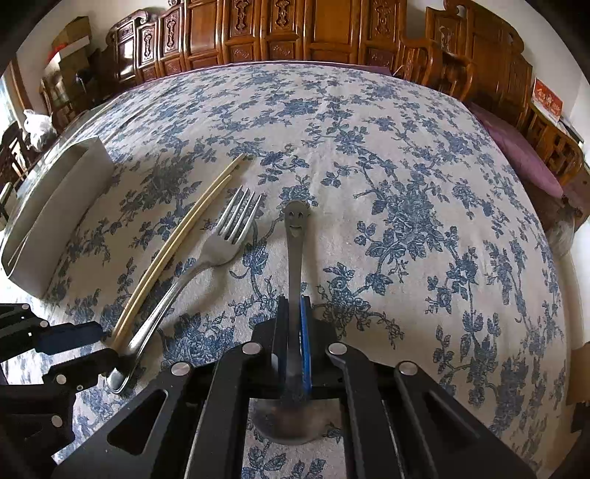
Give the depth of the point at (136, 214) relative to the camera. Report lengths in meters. That's 0.171 m.
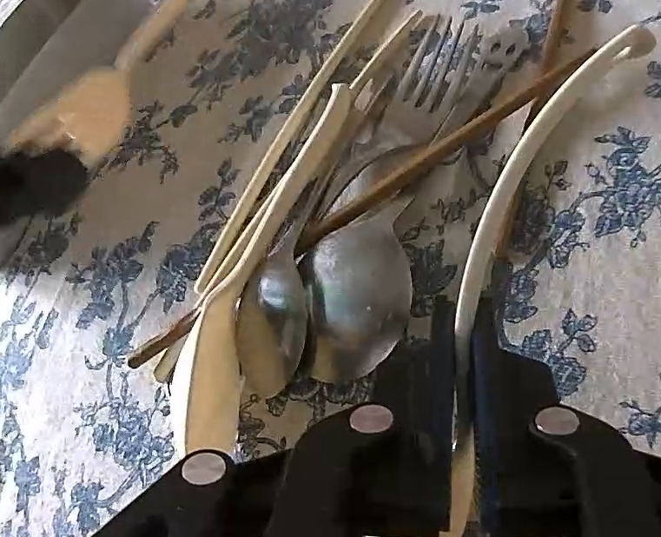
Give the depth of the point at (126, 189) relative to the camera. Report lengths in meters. That's 0.241 m.
